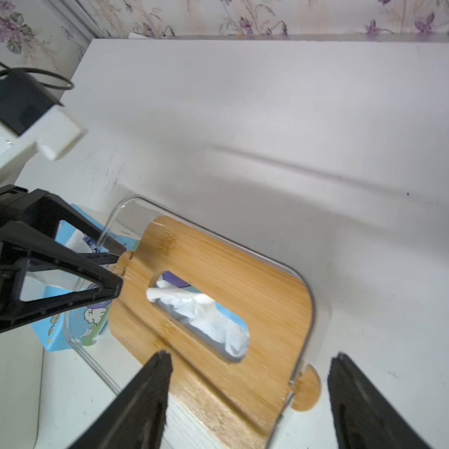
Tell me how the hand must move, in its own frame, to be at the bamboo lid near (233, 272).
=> left: 9 mm, down: 21 mm, forward: 83 mm
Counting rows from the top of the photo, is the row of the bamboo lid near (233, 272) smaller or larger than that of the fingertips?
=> smaller
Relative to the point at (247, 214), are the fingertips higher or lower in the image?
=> lower
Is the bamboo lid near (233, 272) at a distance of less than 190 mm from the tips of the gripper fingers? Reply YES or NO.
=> YES
